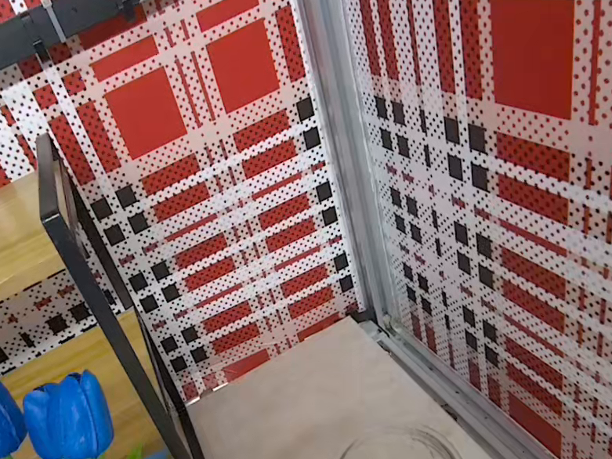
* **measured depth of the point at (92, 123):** 21.2 inches
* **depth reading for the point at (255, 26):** 23.1 inches
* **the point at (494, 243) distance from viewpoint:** 20.5 inches
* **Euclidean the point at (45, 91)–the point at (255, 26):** 8.9 inches
